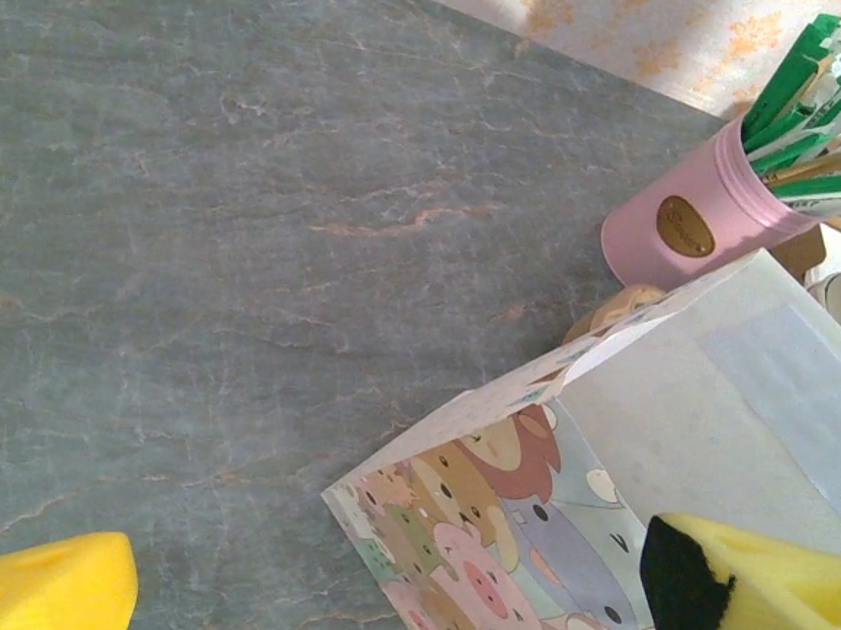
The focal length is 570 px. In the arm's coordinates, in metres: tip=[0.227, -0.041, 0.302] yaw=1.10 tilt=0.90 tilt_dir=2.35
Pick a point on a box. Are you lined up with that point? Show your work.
Box: at (494, 520)
Spot straight below the gripper: (215, 561)
Error right in the image ≈ 0.076 m
Error up in the image ≈ 0.012 m
Image right, in the arm's axes = (cos(yaw), sin(yaw)) = (cos(1.10), sin(1.10)) = (0.454, 0.891)
Image up, in the arm's axes = (-sin(yaw), cos(yaw)) = (-0.891, 0.454)
Move = error right · image right + error up · image up = 0.076 · (0.454, 0.891) + 0.012 · (-0.891, 0.454) = (0.024, 0.073) m
New position = tip + move = (0.227, -0.041) + (0.024, 0.073) = (0.251, 0.032) m
Distance to move = √(0.024² + 0.073²) = 0.077 m
Lined up (within 0.02 m)? 0.077 ≥ 0.02, so no
